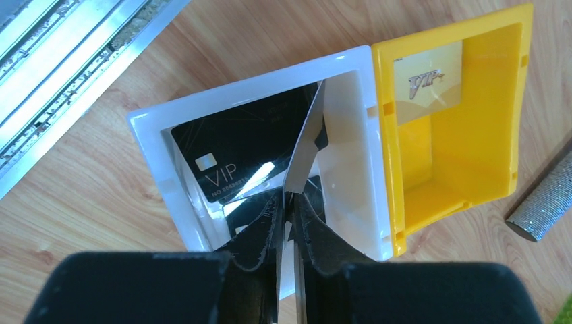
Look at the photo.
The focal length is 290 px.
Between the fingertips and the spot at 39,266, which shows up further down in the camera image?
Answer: In the camera image, the spot at 39,266 appears further down.
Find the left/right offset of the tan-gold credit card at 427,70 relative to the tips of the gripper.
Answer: It comes to 4.0 in to the right.
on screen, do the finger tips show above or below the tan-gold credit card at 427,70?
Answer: In the picture, the finger tips are below the tan-gold credit card at 427,70.
